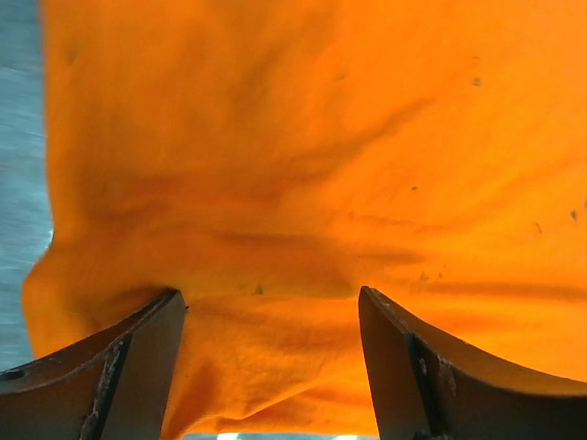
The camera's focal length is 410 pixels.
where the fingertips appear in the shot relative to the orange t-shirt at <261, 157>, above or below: below
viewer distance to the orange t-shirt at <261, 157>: 14.2 centimetres
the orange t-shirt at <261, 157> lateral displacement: 0.2 centimetres left
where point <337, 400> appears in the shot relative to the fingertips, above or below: below
